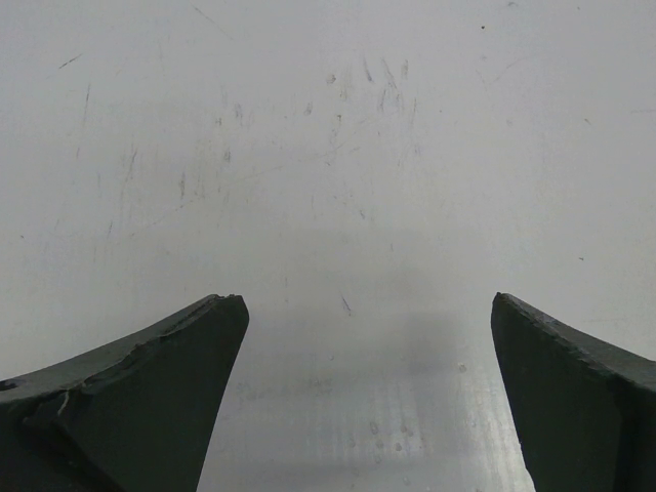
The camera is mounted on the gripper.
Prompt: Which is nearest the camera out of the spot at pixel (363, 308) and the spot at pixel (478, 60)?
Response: The spot at pixel (363, 308).

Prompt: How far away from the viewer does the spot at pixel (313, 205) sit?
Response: 219 mm.

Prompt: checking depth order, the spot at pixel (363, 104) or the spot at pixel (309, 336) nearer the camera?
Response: The spot at pixel (309, 336).

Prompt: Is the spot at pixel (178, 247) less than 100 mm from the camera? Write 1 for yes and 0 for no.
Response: 0

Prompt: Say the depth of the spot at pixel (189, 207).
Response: 224 mm.

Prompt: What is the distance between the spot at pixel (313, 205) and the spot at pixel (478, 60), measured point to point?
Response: 125 mm.

